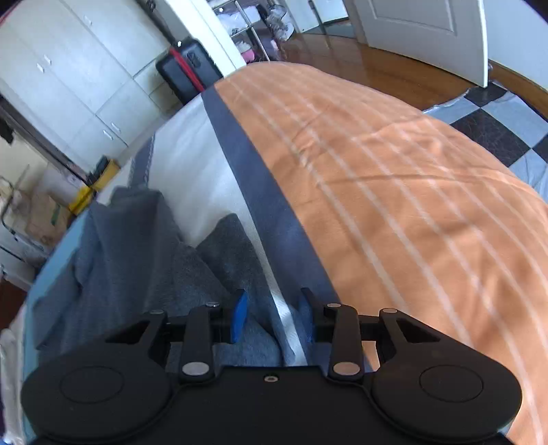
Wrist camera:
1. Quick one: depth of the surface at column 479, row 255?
Estimated at 12 cm.
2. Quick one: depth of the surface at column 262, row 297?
Estimated at 16 cm.
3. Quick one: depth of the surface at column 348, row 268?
Estimated at 15 cm.
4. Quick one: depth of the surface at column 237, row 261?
Estimated at 18 cm.
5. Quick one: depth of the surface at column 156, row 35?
Estimated at 120 cm.
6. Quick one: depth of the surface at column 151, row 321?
Estimated at 8 cm.
